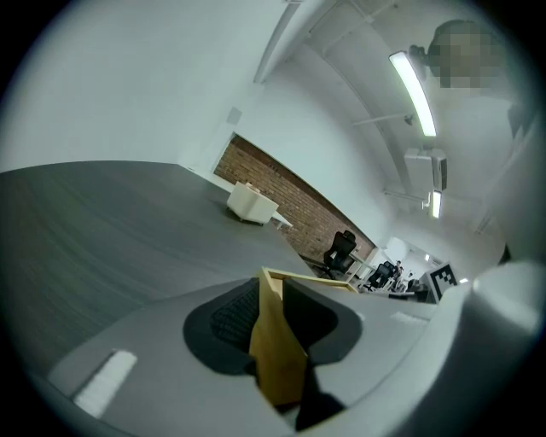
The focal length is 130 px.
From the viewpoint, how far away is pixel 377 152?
212.2 centimetres

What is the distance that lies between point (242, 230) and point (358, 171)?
9.230 ft

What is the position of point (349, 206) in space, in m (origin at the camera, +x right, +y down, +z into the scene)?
(1.679, -0.225, 2.462)

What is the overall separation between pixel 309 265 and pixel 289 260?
2490mm

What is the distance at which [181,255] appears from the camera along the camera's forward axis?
6.72 inches

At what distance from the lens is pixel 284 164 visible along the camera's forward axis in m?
1.82

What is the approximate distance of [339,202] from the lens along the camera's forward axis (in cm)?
234.3

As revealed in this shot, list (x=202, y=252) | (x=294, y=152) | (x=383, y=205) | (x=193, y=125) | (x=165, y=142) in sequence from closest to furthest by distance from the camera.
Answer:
(x=202, y=252) < (x=165, y=142) < (x=193, y=125) < (x=294, y=152) < (x=383, y=205)

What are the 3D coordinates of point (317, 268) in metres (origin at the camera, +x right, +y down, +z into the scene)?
(1.059, 1.121, 2.635)

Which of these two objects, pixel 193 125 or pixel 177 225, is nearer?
pixel 177 225

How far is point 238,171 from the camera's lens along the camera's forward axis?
1.78m

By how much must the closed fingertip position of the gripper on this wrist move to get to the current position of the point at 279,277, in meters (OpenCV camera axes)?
(0.002, 0.012, 0.021)

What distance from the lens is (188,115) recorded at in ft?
1.75

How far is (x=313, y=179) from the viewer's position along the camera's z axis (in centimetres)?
203.1

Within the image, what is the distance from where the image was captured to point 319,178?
205.5 cm

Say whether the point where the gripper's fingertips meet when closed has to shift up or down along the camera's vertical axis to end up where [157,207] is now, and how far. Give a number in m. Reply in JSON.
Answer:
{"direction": "up", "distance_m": 0.075}

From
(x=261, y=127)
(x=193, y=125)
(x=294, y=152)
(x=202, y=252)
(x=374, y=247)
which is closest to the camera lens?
(x=202, y=252)

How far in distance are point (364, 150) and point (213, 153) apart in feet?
9.15

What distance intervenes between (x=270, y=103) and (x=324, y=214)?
2.15 m

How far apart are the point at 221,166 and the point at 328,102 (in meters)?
2.04

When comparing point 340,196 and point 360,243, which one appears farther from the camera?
point 360,243

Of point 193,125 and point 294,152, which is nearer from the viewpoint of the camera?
point 193,125

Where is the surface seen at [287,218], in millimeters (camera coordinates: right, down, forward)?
(308, 8, 2265)

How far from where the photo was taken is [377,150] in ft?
6.81

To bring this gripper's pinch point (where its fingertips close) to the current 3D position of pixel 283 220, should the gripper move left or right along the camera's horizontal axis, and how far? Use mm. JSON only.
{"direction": "right", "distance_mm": 135}

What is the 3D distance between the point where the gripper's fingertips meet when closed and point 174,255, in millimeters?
158

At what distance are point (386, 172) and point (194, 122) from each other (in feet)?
12.62
